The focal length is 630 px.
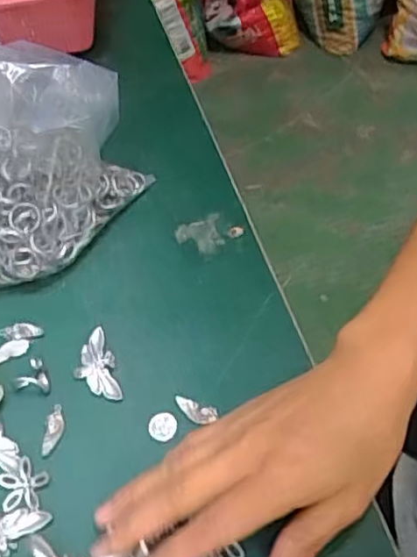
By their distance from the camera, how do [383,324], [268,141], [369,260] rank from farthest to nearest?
1. [268,141]
2. [369,260]
3. [383,324]

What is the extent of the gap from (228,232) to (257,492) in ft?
0.65

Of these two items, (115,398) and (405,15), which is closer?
(115,398)

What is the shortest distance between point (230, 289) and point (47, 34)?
11.62 inches

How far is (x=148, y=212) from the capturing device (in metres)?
0.45

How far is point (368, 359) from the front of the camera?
0.32m

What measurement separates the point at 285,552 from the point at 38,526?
12.7 centimetres

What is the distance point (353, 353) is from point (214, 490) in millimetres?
96

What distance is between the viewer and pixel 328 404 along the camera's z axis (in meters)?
0.30

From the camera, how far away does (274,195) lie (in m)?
1.46

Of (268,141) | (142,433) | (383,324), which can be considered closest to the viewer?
(383,324)

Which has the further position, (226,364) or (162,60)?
(162,60)

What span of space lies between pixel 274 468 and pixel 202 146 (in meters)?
0.30

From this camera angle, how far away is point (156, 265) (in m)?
0.43

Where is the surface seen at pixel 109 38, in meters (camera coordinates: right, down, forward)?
(-0.094, -0.227, 0.580)

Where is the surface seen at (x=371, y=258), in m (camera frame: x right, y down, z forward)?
(0.329, -0.041, 1.271)

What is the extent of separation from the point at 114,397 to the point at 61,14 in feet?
1.07

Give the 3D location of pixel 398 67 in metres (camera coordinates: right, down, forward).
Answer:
(0.529, -0.585, 1.700)

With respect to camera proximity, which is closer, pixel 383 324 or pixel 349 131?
pixel 383 324

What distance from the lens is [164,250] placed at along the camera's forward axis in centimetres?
44.0

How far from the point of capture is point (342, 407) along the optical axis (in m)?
0.30

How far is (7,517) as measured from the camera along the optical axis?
1.119ft

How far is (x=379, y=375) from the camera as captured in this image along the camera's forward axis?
1.032 ft
